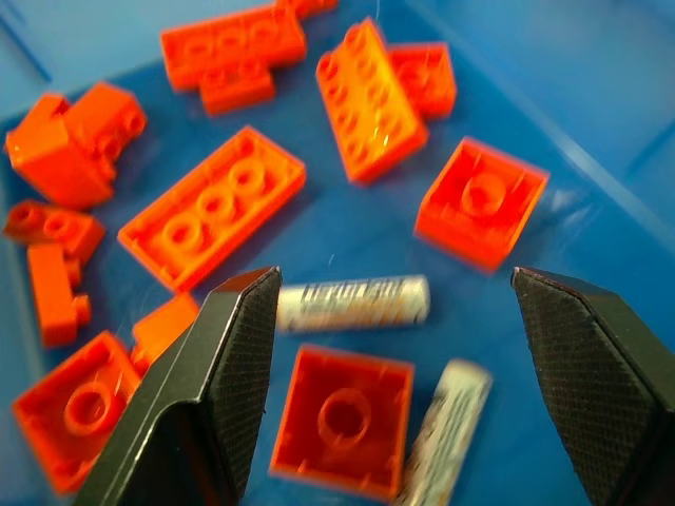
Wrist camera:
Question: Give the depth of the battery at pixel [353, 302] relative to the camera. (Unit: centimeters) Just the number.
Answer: 13.2

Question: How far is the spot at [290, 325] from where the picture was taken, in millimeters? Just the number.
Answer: 132

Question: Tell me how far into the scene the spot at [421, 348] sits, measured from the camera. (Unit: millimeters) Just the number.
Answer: 131

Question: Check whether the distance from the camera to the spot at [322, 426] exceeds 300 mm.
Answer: No

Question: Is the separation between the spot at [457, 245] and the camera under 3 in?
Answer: No

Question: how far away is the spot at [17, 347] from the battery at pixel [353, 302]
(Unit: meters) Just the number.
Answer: 0.111

